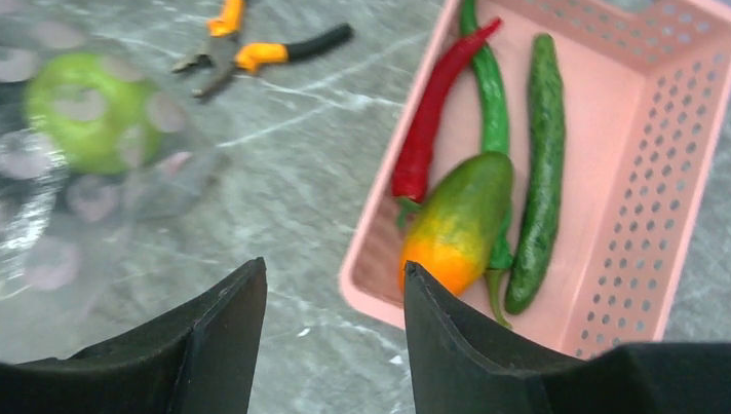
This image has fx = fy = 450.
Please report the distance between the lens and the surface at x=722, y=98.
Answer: It's roughly 32.0 centimeters from the lens.
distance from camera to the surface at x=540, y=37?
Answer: It's 37.4 centimeters away.
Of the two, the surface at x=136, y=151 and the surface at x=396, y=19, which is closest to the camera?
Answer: The surface at x=136, y=151 is nearer.
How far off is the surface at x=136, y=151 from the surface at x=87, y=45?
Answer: The distance is about 7.3 centimeters.
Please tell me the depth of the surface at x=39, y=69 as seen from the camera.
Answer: Around 24.5 centimeters.
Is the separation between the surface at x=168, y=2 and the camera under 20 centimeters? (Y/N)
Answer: N
